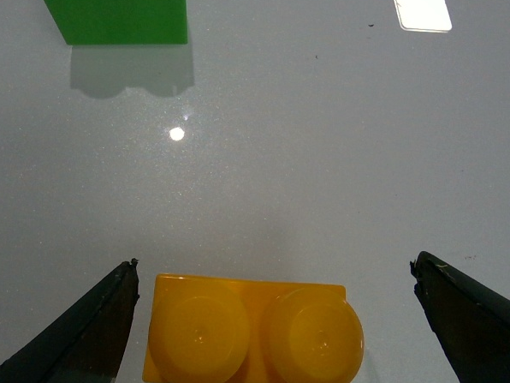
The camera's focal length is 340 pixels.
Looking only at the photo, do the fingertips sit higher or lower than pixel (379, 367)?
higher

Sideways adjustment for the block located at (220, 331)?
1.3 centimeters left

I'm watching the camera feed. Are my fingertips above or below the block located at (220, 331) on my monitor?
above

